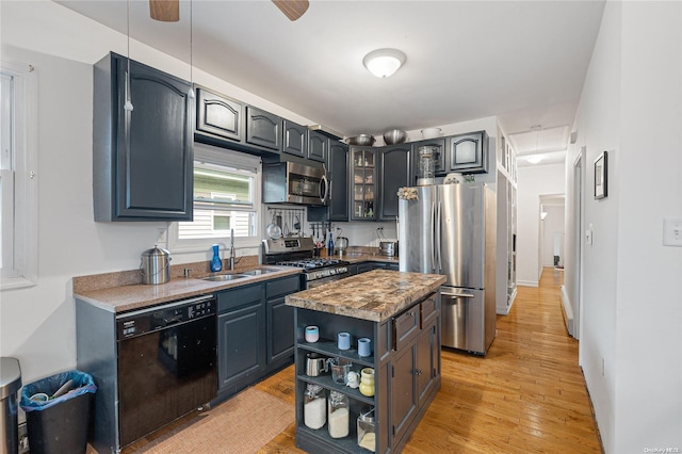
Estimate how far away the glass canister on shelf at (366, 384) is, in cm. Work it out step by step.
Edge pixels: (367, 367), (367, 397)
True size ≈ 16.2 cm
Size in the image = 397 − 367 = 30 px
Focal length ≈ 310 px
Distance = focal length × true size / size in the image = 310 × 16.2 / 30 = 167.4 cm
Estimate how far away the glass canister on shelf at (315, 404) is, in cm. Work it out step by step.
Edge pixels: (315, 384), (314, 430)
True size ≈ 27.8 cm
Size in the image = √((315 − 314)² + (430 − 384)²) = 46 px
Distance = focal length × true size / size in the image = 310 × 27.8 / 46 = 187.3 cm
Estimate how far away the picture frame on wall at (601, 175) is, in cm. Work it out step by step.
Edge pixels: (601, 153), (601, 199)
True size ≈ 29.0 cm
Size in the image = 199 − 153 = 46 px
Distance = focal length × true size / size in the image = 310 × 29.0 / 46 = 195.4 cm
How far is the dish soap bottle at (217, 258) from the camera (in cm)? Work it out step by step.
Edge pixels: (216, 244), (216, 272)
True size ≈ 26.9 cm
Size in the image = 272 − 244 = 28 px
Distance = focal length × true size / size in the image = 310 × 26.9 / 28 = 297.8 cm
